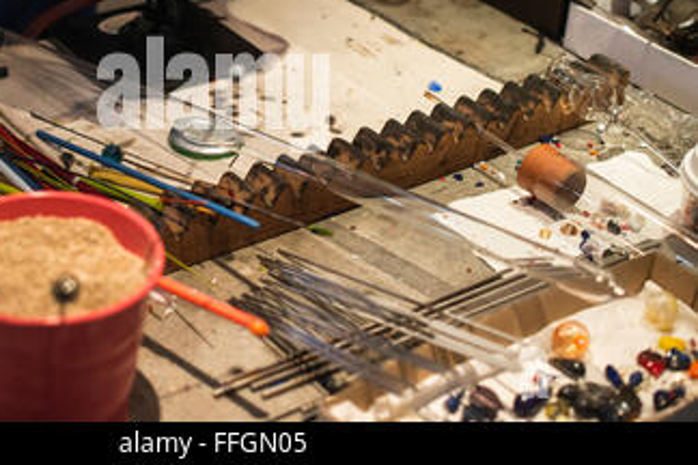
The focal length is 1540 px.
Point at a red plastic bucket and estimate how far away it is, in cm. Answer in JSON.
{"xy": [54, 345], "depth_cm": 90.7}
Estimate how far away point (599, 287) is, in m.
1.062
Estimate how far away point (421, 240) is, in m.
1.147
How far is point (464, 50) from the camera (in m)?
1.422
